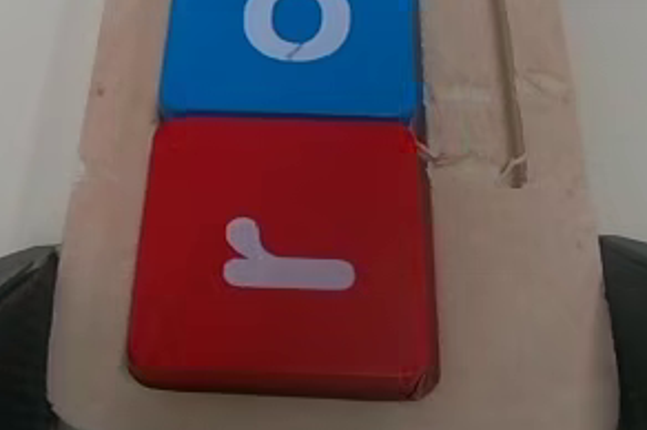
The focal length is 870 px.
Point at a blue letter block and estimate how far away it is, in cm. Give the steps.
Location: (289, 21)
Edge pixels: (171, 20), (414, 27)
Size in pixels = √((414 - 171)² + (27 - 20)²) = 243 px
Actual size ≈ 3.1 cm
Distance from the camera = focal length · actual size / size in pixels = 870 · 3.1 / 243 = 11.1 cm
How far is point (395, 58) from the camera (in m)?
0.108
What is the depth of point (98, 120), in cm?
11.2
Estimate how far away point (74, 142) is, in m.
0.124
